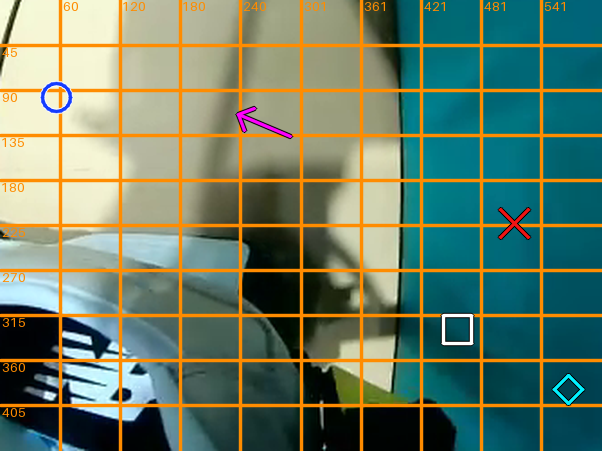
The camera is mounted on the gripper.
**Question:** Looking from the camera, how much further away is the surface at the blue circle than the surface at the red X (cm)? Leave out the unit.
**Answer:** 5.4

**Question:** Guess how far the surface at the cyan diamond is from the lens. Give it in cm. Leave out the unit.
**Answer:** 7.0

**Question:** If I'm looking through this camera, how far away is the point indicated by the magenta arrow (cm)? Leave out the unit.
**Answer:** 16.5

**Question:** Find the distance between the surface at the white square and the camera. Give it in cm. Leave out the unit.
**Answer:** 12.5

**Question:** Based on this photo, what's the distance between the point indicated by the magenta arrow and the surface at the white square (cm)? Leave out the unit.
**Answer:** 12.8

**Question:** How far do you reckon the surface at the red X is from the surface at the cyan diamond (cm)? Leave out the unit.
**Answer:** 5.0

